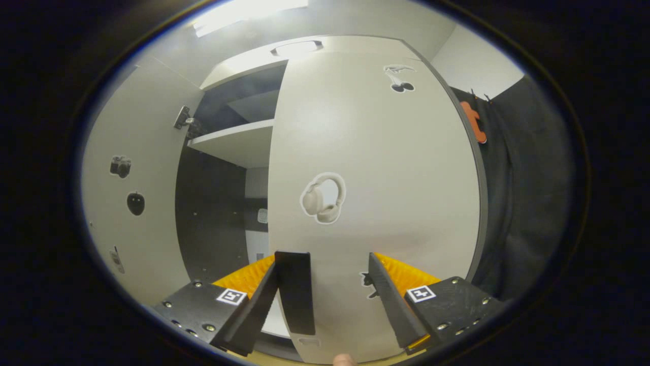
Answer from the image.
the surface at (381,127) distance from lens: 16 cm
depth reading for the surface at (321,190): 16 cm
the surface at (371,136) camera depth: 16 cm
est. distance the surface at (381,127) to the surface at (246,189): 47 cm
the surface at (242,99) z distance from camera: 34 cm
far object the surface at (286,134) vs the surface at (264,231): the surface at (264,231)
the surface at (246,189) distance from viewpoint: 49 cm
